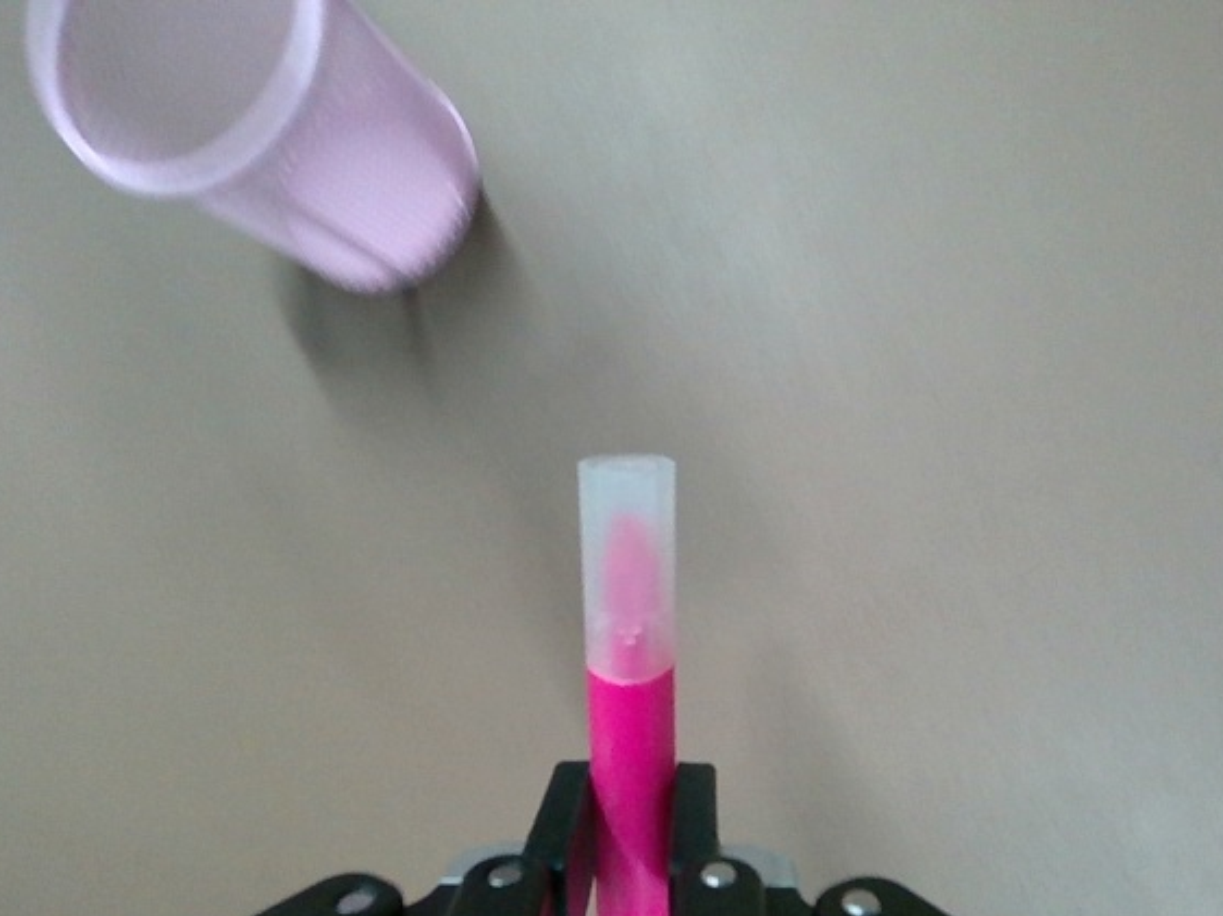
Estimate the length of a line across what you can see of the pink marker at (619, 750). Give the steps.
Physical size ≈ 1.4 cm
Endpoints: (590, 750), (673, 750)
Size in pixels = 673 - 590 = 83 px
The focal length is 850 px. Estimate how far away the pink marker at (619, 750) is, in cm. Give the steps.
Depth = focal length × physical size / size in pixels = 850 × 1.4 / 83 = 14.3 cm
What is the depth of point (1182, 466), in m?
0.260
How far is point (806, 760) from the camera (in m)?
0.283
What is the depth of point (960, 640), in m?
0.273
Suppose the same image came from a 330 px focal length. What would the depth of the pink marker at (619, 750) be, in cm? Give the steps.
Depth = focal length × physical size / size in pixels = 330 × 1.4 / 83 = 5.6 cm
